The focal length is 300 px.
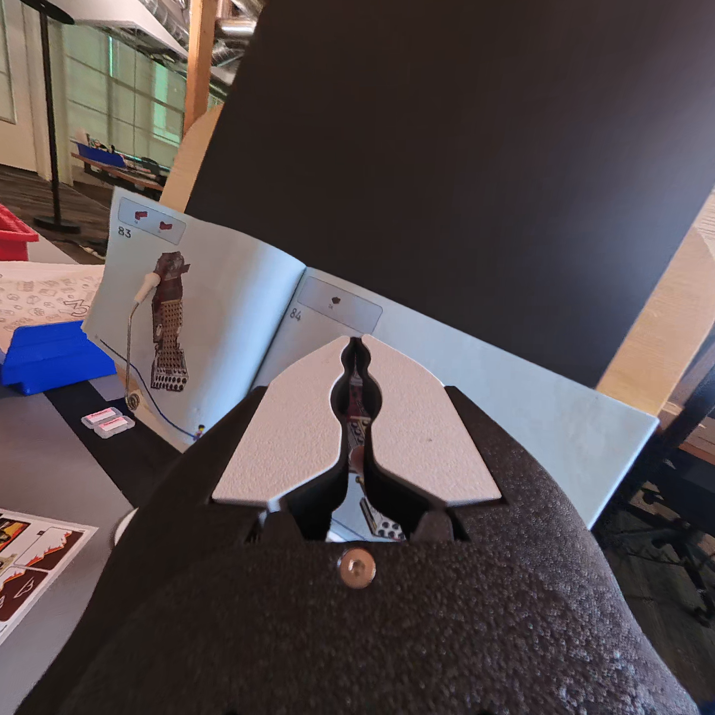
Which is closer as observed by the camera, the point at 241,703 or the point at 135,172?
the point at 241,703

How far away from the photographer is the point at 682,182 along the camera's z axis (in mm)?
131

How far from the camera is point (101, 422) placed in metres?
0.371

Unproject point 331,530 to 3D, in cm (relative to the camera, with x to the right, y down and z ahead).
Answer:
(-1.4, 9.5, 16.5)

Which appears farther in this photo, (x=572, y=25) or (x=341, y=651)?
(x=572, y=25)

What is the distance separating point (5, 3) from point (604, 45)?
794.2cm

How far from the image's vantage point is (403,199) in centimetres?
16.7

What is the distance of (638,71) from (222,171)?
235 millimetres

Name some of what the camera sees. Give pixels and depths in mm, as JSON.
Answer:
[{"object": "open instruction booklet", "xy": [232, 329], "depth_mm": 174}]

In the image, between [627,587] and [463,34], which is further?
[627,587]

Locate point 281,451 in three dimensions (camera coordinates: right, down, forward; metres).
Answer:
(-0.019, 0.023, 0.074)

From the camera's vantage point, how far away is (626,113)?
0.137 metres

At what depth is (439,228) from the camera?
6.32 inches

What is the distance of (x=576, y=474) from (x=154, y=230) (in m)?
0.306

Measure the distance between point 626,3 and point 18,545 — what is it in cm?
52.4

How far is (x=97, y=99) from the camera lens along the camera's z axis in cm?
498.0

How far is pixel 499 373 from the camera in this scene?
147mm

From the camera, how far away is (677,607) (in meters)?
1.359
